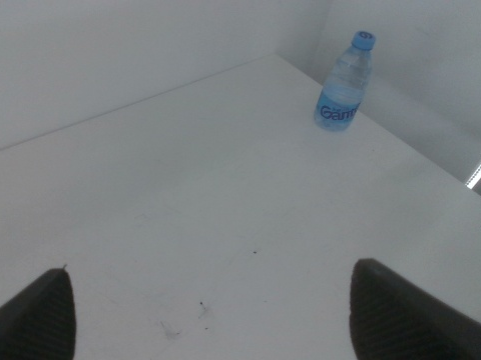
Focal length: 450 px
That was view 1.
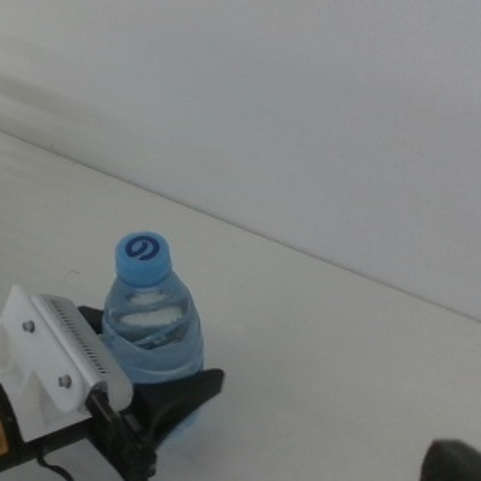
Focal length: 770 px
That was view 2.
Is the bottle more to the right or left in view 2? left
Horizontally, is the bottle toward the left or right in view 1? right
